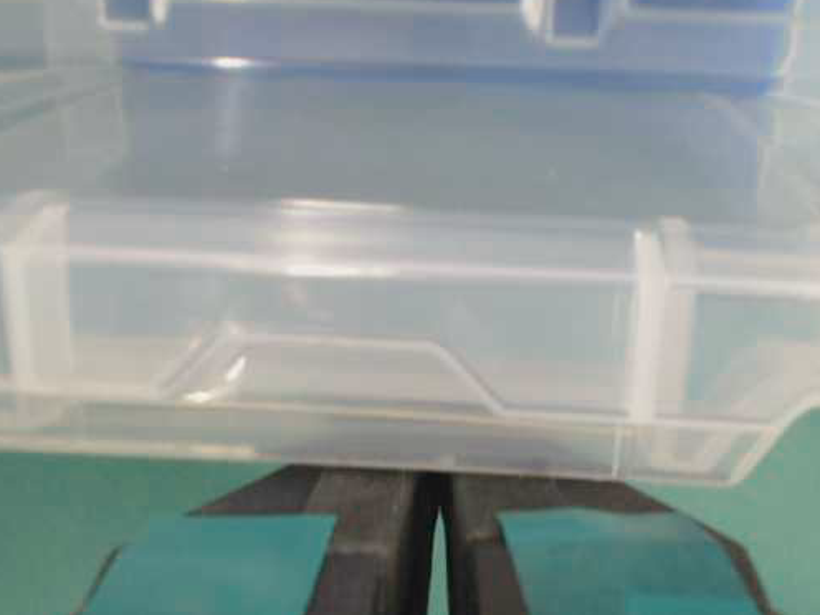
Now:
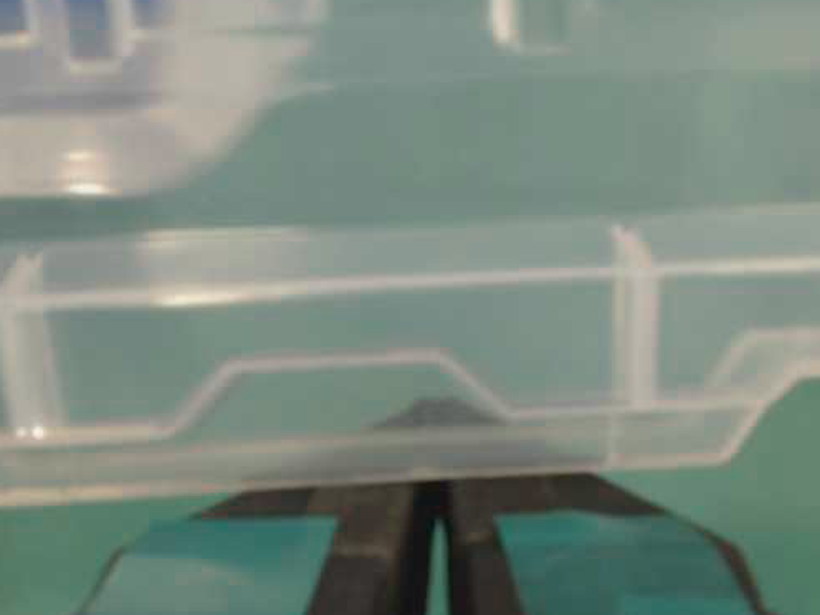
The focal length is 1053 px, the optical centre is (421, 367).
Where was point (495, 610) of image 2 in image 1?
on the gripper
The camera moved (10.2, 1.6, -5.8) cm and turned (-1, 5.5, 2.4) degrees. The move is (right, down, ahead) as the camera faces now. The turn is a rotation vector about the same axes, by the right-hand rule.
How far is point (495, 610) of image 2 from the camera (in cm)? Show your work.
In image 1: it moves with the camera, so can't triangulate
Depth by eye ~ 7.8 cm
